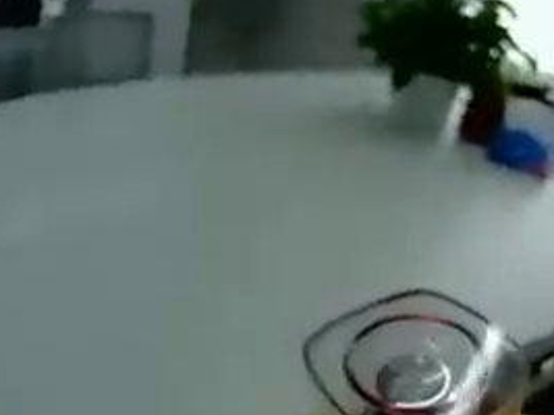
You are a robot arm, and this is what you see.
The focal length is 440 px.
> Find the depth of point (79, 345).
28.2 cm
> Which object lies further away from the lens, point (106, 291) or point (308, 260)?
Point (308, 260)
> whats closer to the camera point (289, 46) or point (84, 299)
Point (84, 299)
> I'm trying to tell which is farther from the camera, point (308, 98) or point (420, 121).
Point (308, 98)
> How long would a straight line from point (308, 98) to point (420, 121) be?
30.0 cm
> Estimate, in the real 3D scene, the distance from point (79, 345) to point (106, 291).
6.3 cm
